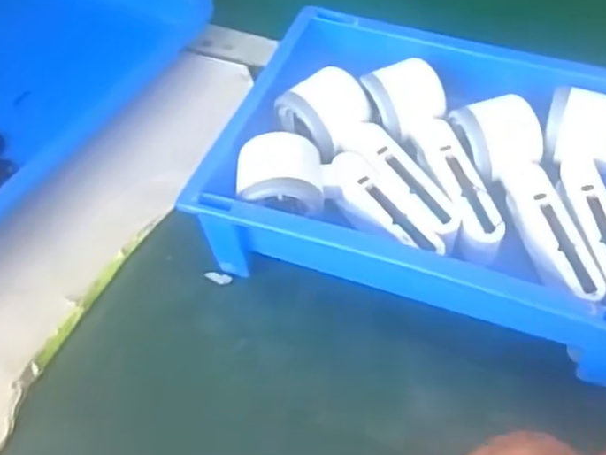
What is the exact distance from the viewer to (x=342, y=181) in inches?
18.90

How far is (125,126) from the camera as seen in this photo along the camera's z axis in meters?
0.620

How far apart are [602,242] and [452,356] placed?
12.5cm

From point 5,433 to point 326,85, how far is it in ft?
0.984

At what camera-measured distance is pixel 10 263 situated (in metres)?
0.540

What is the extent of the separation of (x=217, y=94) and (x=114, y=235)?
159 mm

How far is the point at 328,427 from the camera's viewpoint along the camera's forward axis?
47.1 centimetres

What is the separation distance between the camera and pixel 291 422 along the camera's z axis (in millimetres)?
477

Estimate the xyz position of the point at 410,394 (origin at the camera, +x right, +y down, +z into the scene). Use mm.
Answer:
(72, 105, 472)

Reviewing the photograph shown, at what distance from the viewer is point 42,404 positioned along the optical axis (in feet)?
1.627

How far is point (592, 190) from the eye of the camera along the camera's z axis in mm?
448

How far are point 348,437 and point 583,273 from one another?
17.8 centimetres

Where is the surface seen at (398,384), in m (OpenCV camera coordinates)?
(0.065, 0.100, 0.478)

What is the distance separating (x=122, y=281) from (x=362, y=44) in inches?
9.85

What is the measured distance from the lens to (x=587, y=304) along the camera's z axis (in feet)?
1.292

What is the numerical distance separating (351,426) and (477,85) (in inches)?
10.06

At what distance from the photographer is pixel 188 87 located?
644 mm

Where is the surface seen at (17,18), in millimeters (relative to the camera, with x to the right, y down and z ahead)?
(-264, -199, 683)
